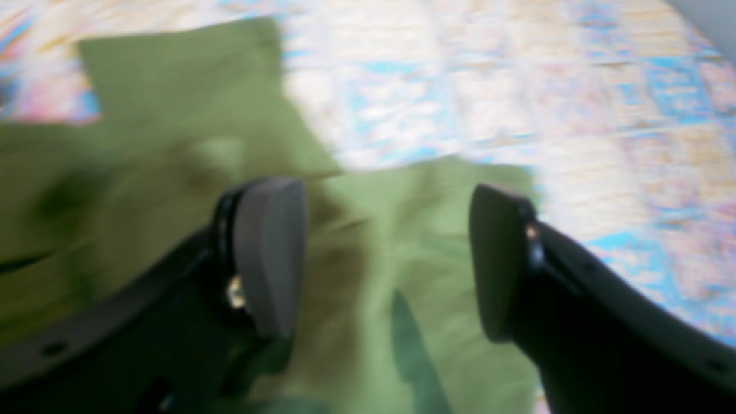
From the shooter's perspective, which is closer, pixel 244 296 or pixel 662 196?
pixel 244 296

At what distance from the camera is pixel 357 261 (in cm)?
22.1

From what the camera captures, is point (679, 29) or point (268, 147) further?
point (679, 29)

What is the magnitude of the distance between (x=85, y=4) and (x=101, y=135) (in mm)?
90

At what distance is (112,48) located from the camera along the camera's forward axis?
9.11 inches

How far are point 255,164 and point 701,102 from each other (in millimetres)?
490

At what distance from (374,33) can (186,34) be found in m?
0.13

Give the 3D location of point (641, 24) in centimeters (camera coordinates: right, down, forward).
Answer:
(30.9, -20.6, 41.7)

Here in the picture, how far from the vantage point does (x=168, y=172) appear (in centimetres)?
20.3

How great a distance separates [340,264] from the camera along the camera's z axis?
217 millimetres

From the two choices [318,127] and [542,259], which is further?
[318,127]

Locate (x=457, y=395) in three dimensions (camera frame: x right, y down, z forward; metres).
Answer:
(0.053, 0.112, 0.217)

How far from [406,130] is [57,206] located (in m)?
0.21

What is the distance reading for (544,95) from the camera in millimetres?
332

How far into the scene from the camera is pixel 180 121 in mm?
222

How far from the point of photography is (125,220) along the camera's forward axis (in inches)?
7.44

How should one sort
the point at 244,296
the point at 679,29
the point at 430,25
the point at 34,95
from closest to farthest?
the point at 244,296 < the point at 34,95 < the point at 430,25 < the point at 679,29

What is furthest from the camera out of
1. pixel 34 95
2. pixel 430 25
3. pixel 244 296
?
pixel 430 25

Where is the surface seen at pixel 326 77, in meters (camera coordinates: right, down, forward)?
(-0.029, -0.090, 0.266)

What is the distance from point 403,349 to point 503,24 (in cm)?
30.0

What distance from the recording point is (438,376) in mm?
216

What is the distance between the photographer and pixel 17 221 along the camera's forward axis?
0.580 ft

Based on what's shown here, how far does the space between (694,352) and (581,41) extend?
0.41 m
